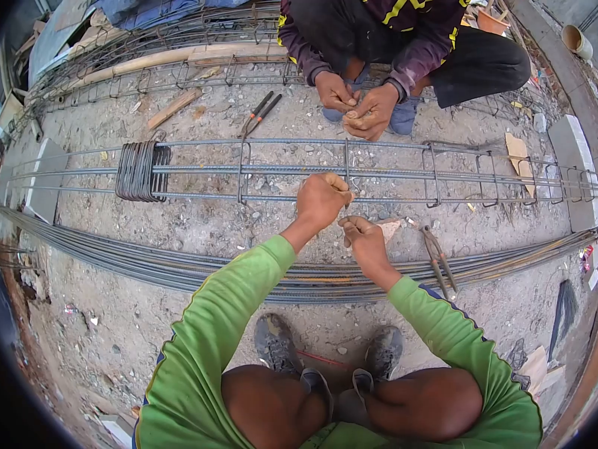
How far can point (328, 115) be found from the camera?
70.4 centimetres

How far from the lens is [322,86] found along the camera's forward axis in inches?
17.20

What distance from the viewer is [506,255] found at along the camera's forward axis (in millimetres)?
555

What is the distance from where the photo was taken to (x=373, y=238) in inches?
16.36

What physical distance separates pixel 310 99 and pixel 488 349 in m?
0.843

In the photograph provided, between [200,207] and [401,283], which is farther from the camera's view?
[200,207]

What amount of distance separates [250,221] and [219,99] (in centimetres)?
47.2

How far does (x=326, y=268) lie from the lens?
62.6cm

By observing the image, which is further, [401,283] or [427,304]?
[401,283]

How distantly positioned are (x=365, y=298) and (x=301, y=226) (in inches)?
14.30

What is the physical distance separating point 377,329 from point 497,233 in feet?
1.766

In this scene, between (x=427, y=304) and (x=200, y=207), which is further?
(x=200, y=207)

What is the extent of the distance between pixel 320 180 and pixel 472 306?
650 millimetres

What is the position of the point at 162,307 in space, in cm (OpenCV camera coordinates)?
(-42.6, 27.3, 59.3)

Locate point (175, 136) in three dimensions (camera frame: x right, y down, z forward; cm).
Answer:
(-46.1, -29.6, 70.4)

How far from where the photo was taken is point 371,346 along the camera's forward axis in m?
0.531

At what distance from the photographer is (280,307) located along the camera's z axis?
598mm

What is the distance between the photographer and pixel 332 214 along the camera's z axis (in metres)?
0.371

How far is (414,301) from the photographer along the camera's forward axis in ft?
1.151

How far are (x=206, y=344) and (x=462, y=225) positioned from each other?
2.450 feet

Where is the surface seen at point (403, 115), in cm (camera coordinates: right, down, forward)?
(34.3, -35.4, 63.9)
